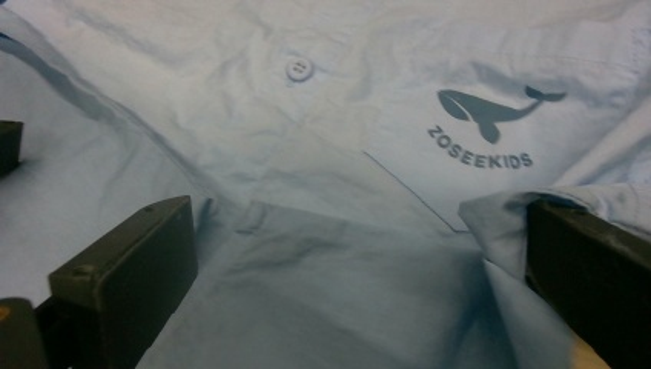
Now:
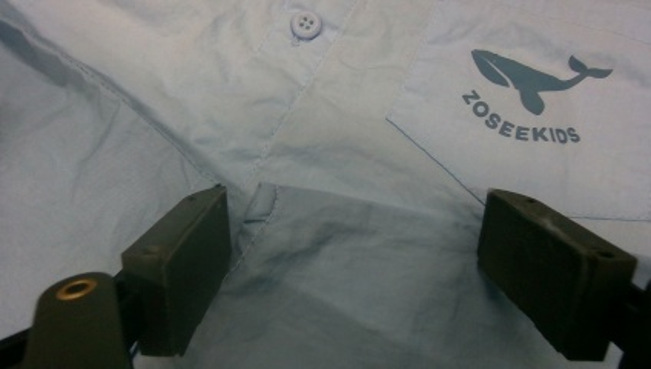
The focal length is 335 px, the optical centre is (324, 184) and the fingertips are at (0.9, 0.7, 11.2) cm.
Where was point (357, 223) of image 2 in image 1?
[333, 239]
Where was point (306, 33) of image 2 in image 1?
[299, 76]
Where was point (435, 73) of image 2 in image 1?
[405, 112]
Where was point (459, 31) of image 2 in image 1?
[426, 76]
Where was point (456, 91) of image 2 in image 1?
[423, 127]
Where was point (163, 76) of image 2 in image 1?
[178, 110]
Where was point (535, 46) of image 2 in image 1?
[493, 81]
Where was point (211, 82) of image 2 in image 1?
[217, 116]
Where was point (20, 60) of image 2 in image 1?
[63, 98]
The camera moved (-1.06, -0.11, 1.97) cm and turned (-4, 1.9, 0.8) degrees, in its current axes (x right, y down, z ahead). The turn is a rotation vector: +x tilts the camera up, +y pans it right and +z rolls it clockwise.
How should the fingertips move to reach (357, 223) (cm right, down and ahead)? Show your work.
Match in image 1: (333, 239)
Lens distortion: small
Without the rotation = (333, 239) rotated by (4, -1.9, -0.8) degrees = (322, 215)
Parallax in x = 322 - 357 = -35 px
Pixels from centre = 322 - 324 = -2 px
Depth = (focal length * move right - pixels from centre * move ahead) / parallax = (335 * (-1.06) - (-2) * 1.97) / (-35) = (-355.1 - (-3.94)) / (-35) = -351.16 / (-35) = 10.0 cm
Right of the camera = (x - centre x) * depth / focal length = (357 - 324) * 10.0 / 335 = 1.0 cm
Down from the camera = (y - centre y) * depth / focal length = (223 - 184) * 10.0 / 335 = 1.2 cm
Offset = (right, down, depth) - fingertips = (1.0, 1.2, 10.0) - (0.9, 0.7, 11.2) = (0.1, 0.5, -1.2) cm
Between the fingers? yes
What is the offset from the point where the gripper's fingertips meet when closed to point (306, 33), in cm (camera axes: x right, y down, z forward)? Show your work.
Match in image 1: (299, 76)
Lens distortion: small
Without the rotation = (299, 76) rotated by (4, -1.9, -0.8) degrees = (285, 50)
Parallax in x = 285 - 306 = -21 px
Pixels from centre = 285 - 324 = -39 px
Depth = (focal length * move right - pixels from centre * move ahead) / parallax = (335 * (-1.06) - (-39) * 1.97) / (-21) = (-355.1 - (-76.83)) / (-21) = -278.27 / (-21) = 13.3 cm
Right of the camera = (x - centre x) * depth / focal length = (306 - 324) * 13.3 / 335 = -0.7 cm
Down from the camera = (y - centre y) * depth / focal length = (33 - 184) * 13.3 / 335 = -6.0 cm
Offset = (right, down, depth) - fingertips = (-0.7, -6.0, 13.3) - (0.9, 0.7, 11.2) = (-1.6, -6.7, 2.1) cm
Between the fingers? no
